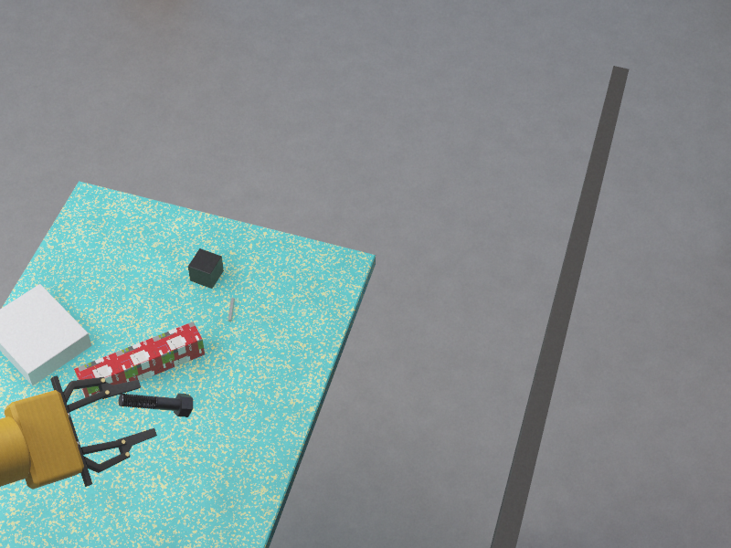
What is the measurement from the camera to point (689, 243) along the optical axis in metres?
3.162

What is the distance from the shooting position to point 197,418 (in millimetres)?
1716

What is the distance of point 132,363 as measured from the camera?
67.69 inches

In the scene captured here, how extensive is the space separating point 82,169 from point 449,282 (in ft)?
3.537

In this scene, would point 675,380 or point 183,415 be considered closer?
point 183,415

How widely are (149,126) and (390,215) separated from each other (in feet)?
2.506

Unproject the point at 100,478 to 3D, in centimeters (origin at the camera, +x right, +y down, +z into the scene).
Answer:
(-37.5, 28.8, 165.3)

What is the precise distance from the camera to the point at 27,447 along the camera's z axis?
49.92 inches

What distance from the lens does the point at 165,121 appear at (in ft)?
11.141

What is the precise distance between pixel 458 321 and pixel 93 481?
4.869 feet

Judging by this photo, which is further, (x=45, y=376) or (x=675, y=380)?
(x=675, y=380)

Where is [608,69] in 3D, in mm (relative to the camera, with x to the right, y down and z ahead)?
(740, -623, 3574)

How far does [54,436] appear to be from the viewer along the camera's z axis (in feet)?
4.277

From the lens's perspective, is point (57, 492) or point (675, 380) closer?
point (57, 492)

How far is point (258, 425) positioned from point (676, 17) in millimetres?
2543

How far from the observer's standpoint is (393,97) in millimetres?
3478

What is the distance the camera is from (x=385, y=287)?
3047 millimetres
